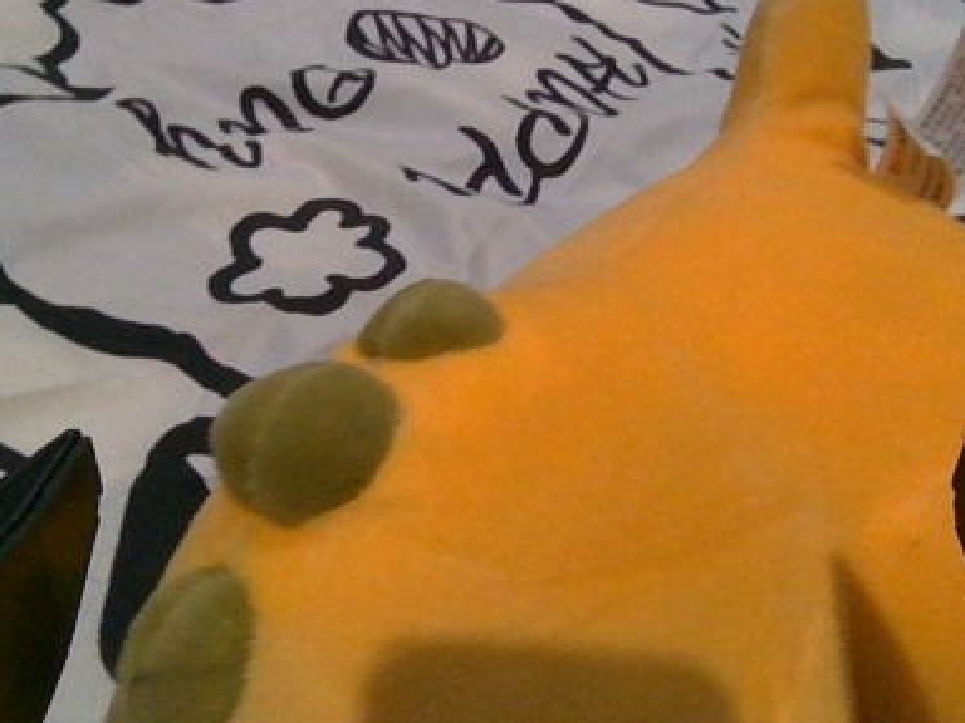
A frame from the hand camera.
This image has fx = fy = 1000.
I'm aiming for the paper tag near column 963, row 116: left or right from here? -> right
How far to the left or right of where the gripper is pointing is the plush near column 692, row 465? No need to be exact. -> right: 3 centimetres
how far ahead of the gripper tips is the paper tag near column 963, row 116 along its axis
No need to be exact. -> 14 centimetres
